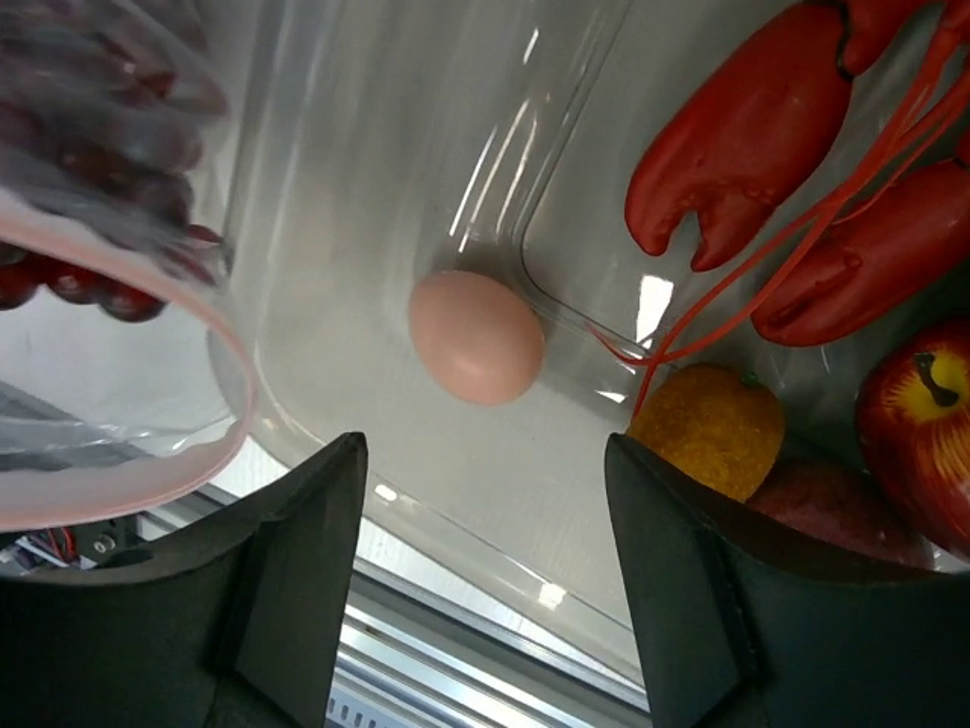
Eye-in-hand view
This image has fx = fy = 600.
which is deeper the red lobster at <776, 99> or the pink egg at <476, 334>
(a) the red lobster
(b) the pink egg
b
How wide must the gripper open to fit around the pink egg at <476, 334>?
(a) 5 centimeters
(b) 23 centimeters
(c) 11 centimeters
a
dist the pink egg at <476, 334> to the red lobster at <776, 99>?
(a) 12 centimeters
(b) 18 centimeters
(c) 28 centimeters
a
